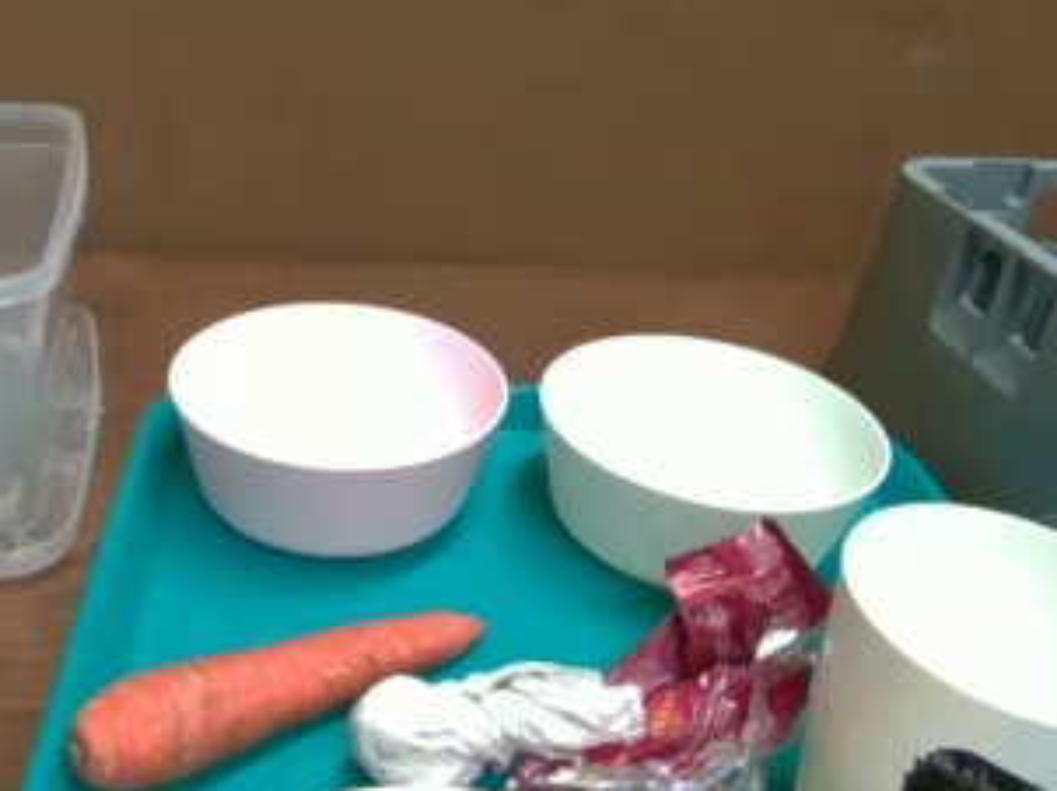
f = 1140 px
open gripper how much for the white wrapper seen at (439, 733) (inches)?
0.9 inches

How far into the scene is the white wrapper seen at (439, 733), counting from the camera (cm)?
Approximately 29.0 centimeters.

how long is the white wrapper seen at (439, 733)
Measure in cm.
Probably 7.7 centimeters.

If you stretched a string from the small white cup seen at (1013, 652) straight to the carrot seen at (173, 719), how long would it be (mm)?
approx 213 millimeters

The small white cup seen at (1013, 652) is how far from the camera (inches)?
The small white cup seen at (1013, 652) sits about 11.2 inches away.

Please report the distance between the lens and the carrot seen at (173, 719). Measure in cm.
I'd say 28.9 centimeters.

